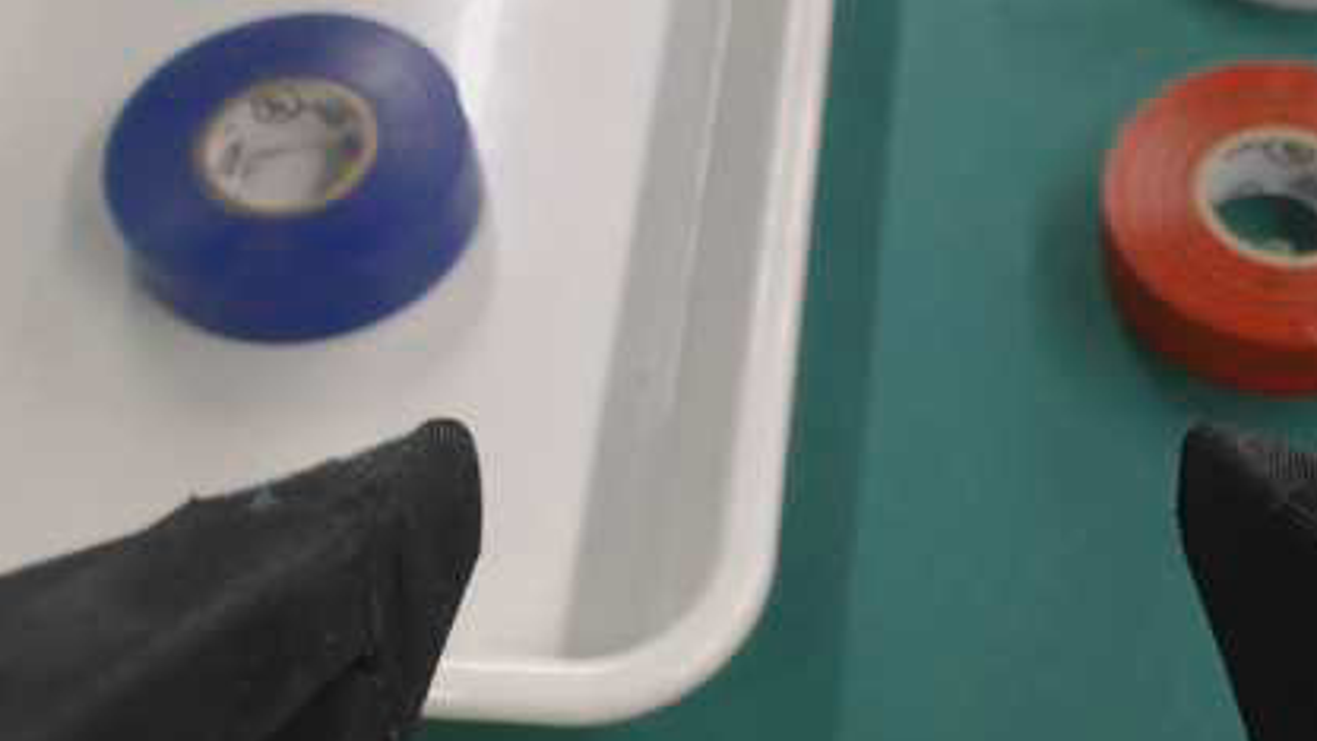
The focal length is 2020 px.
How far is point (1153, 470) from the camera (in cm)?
39.4
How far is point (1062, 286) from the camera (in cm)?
42.0
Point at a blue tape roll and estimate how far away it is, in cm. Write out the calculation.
Location: (296, 172)
Edges: (126, 235), (468, 120)
Apparent size = √((468 − 126)² + (235 − 120)²) = 361 px
Physical size ≈ 7.2 cm
Distance from the camera = focal length × physical size ÷ apparent size = 2020 × 7.2 ÷ 361 = 40.3 cm
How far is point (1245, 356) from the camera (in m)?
0.395
